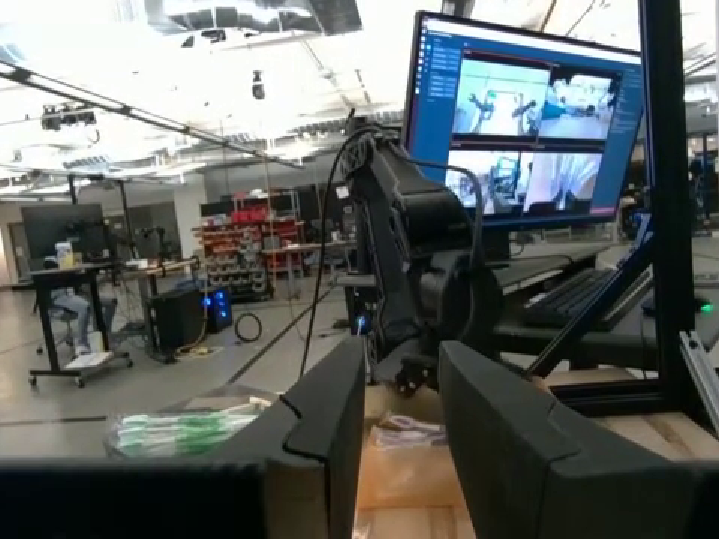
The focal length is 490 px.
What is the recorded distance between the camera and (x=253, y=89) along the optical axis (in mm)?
5218

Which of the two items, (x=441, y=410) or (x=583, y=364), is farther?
(x=583, y=364)

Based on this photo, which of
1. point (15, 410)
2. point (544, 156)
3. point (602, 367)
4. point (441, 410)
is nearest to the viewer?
point (441, 410)

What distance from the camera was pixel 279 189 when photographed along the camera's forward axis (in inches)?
217.90

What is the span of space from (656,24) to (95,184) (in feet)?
19.16

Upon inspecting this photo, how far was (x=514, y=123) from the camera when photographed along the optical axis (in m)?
1.00

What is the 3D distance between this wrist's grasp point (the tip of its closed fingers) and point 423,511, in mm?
446

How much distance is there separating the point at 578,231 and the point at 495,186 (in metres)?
0.34

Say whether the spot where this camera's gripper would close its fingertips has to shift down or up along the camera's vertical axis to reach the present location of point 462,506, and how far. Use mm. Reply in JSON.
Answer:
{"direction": "down", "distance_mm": 220}

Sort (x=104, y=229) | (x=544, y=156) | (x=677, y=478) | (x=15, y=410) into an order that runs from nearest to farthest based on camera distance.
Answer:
(x=677, y=478) → (x=544, y=156) → (x=15, y=410) → (x=104, y=229)

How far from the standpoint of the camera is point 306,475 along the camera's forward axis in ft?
0.17

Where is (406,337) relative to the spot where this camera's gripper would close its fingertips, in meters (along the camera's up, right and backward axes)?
(-0.069, 0.052, -0.528)

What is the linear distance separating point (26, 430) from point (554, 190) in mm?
3429

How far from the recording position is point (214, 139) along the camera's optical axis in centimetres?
540.3

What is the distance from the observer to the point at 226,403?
2.262ft

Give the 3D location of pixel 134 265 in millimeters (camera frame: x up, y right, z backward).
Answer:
(35, -2101, -4500)

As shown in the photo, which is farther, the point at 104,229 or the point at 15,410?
the point at 104,229

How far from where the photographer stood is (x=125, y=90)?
4.88m

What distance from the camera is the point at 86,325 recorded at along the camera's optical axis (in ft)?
13.88

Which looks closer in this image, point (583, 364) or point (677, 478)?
point (677, 478)

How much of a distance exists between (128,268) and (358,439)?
4.82 meters

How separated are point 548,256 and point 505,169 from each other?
0.26 m

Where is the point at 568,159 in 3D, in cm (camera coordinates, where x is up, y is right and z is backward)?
(25.3, 48.0, -111.4)

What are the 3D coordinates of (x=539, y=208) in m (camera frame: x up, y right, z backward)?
(0.142, 0.421, -1.132)

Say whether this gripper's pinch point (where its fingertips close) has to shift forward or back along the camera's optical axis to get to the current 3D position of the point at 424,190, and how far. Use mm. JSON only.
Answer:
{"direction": "forward", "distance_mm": 404}

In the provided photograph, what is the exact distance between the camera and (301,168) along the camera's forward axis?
5566mm

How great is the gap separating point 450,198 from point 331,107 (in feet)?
17.39
